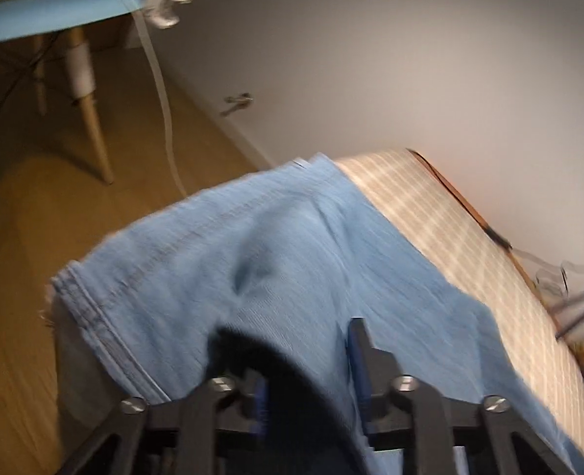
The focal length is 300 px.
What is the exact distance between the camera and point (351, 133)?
641 millimetres

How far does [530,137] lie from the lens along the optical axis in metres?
0.402

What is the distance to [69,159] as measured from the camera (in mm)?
573

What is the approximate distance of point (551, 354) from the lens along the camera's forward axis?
1.042 ft

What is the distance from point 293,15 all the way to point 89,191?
2.047ft

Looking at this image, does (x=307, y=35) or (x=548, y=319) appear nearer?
(x=548, y=319)

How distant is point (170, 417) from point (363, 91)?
0.655 meters

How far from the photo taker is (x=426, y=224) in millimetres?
323

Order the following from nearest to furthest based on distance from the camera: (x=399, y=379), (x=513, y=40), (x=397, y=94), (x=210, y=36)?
(x=399, y=379)
(x=513, y=40)
(x=397, y=94)
(x=210, y=36)

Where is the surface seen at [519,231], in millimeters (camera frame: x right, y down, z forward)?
(455, -18, 483)

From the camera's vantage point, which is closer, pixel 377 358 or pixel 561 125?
pixel 377 358

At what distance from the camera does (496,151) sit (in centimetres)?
45.8

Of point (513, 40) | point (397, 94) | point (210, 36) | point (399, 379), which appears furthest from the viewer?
point (210, 36)

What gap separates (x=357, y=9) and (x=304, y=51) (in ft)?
0.559

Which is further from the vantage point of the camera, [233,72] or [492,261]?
[233,72]

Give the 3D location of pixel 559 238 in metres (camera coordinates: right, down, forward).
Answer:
(0.530, -0.004, 0.428)

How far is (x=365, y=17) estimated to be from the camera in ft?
1.642

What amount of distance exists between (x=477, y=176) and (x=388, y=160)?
0.818 feet

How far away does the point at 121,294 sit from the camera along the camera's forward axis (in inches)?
4.81

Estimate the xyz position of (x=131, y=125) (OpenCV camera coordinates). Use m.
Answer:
(-0.467, -0.324, 0.742)

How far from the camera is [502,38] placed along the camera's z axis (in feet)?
1.165

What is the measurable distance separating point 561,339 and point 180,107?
3.940 ft

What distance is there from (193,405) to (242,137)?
2.823ft
